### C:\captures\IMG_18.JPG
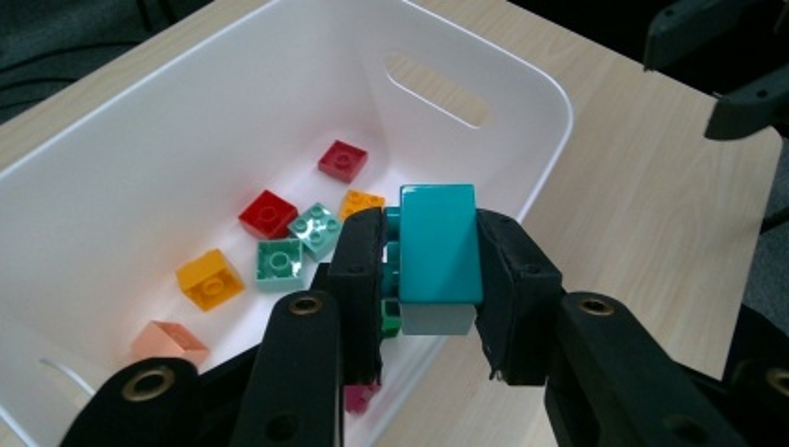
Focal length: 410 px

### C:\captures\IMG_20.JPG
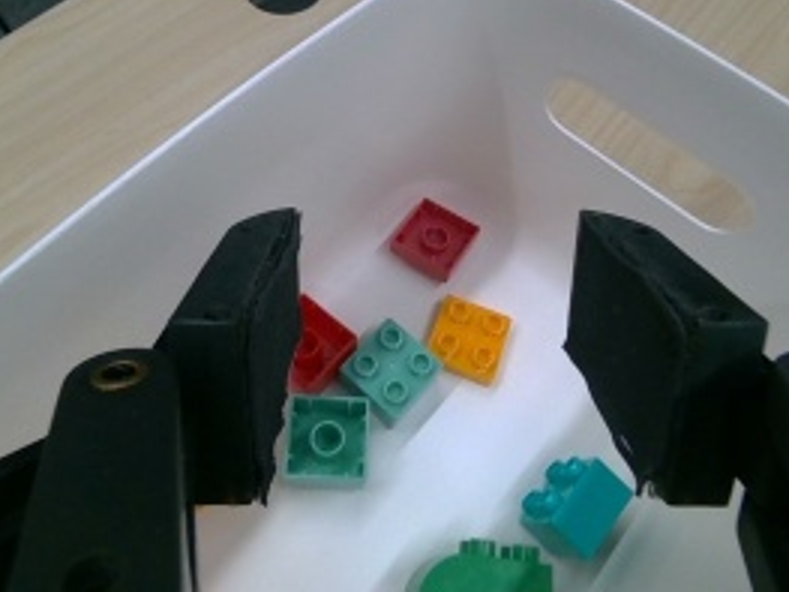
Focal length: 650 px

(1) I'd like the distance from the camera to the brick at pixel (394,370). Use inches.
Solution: about 11 inches
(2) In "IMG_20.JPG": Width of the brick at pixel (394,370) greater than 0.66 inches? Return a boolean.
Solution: true
